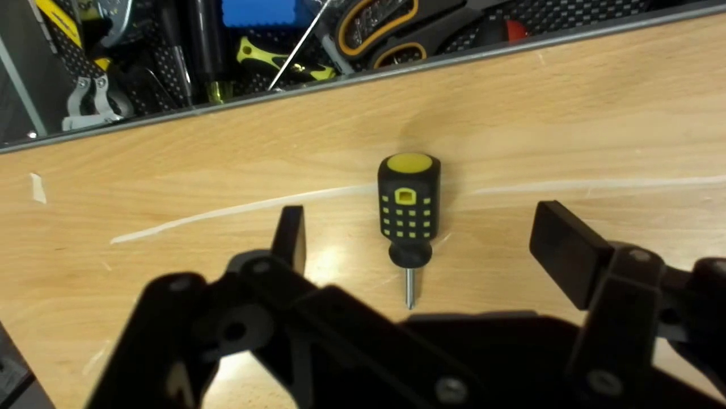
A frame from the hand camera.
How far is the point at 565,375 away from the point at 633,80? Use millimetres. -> 184mm
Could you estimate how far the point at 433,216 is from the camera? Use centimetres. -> 20.7cm
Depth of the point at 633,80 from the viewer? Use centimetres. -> 20.2cm
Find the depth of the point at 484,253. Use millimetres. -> 259mm
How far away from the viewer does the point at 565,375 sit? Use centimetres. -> 7.4cm
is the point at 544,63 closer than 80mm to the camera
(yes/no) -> no
